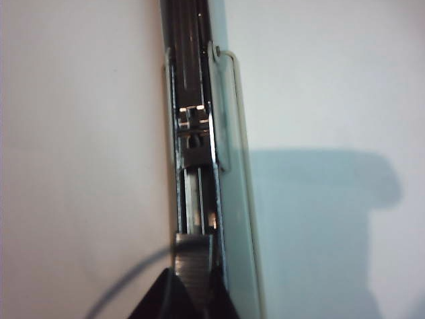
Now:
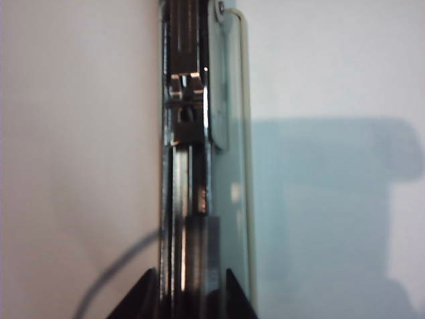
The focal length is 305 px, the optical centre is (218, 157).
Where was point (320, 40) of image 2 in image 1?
[305, 79]
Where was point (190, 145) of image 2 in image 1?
[199, 168]
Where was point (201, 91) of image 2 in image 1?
[206, 121]
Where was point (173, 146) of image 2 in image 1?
[184, 169]
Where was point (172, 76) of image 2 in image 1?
[180, 109]
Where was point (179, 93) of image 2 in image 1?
[187, 123]
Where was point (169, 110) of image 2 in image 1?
[178, 138]
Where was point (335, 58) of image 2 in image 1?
[318, 95]
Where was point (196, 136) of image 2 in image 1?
[204, 159]
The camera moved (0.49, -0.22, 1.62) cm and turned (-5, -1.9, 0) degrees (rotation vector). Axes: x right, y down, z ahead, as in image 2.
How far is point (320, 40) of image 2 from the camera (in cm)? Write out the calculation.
Match in image 1: (305, 79)
Lens distortion: small
With the camera's turn undone = (305, 79) rotated by (5, 1.9, 0) degrees = (319, 49)
Parallax in y = 49 − 40 = 9 px, too small to triangulate
Depth ≈ 12.2 cm
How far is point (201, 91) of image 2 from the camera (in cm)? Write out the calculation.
Match in image 1: (206, 121)
Lens distortion: small
With the camera's turn undone = (206, 121) rotated by (5, 1.9, 0) degrees = (216, 94)
Parallax in x = 216 − 201 = 15 px
Pixels from centre = 216 − 218 = -2 px
Depth = (focal length × move right − pixels from centre × move ahead) / parallax = (305 × 0.49 − (-2) × 1.62) / 15 = (149.45 − (-3.24)) / 15 = 152.69 / 15 = 10.2 cm
